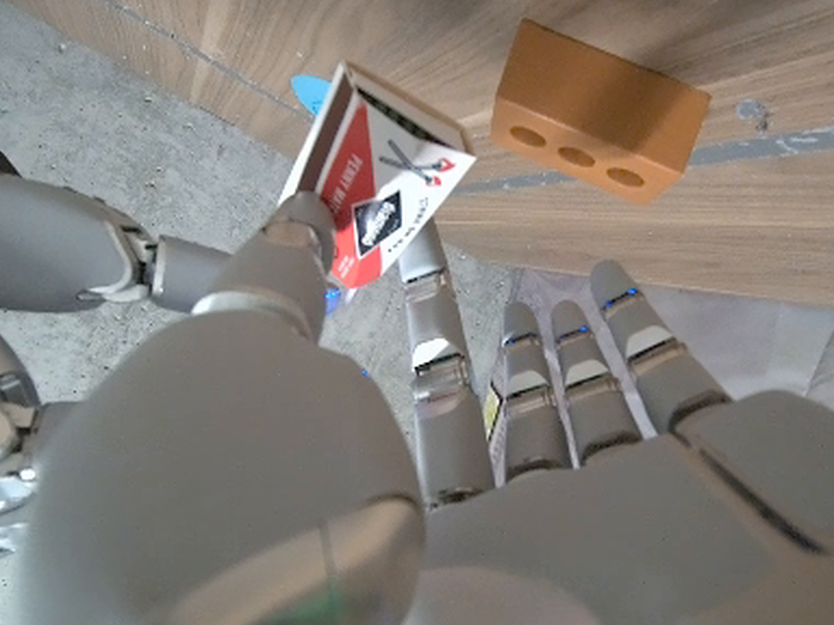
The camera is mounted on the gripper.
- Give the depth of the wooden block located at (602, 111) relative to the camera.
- Depth: 23.7 centimeters.
